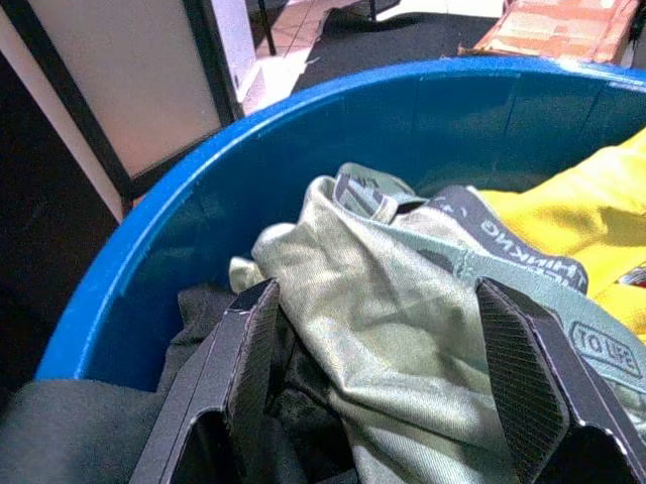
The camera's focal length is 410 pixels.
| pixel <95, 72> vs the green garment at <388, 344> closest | The green garment at <388, 344>. |
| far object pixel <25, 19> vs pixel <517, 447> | Pixel <25, 19>. |
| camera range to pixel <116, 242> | 14.2 cm. |
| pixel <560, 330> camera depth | 8.2 cm. |
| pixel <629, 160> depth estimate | 17.9 cm. |
